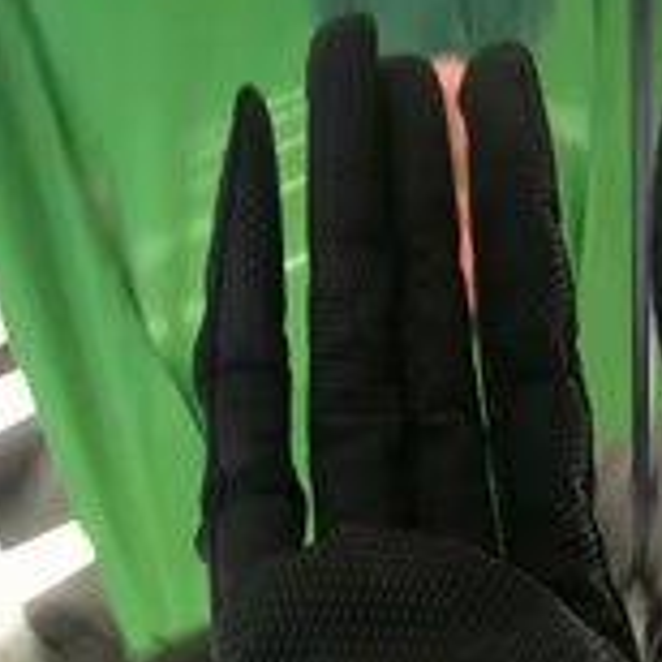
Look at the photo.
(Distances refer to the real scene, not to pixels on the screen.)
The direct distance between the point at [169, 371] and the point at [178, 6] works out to 0.51 metres.
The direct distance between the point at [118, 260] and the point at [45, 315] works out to 0.21 metres.
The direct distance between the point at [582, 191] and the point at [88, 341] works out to 1.29 metres.
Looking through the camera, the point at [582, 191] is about 1.20 metres away.
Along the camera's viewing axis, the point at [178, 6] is 1.16 metres out.
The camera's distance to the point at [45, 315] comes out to 1.30 metres.
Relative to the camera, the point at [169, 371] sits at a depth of 1.31 metres.
